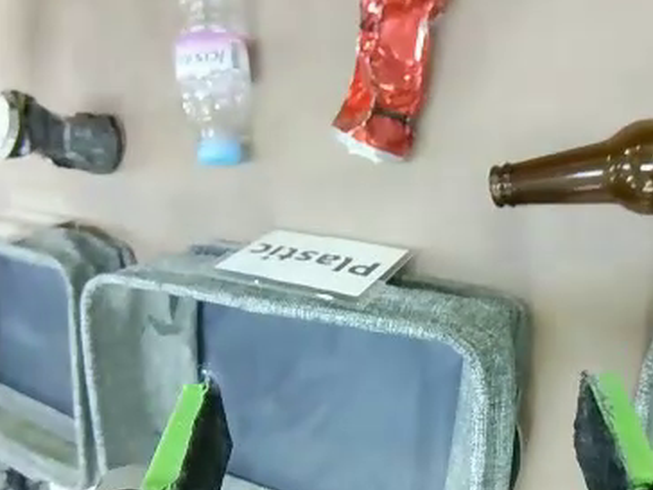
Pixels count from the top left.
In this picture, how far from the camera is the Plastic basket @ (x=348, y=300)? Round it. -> 36 cm.
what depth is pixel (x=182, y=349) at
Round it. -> 51 cm.
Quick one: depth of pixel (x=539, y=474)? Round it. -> 39 cm.
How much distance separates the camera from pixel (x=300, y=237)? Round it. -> 46 cm.
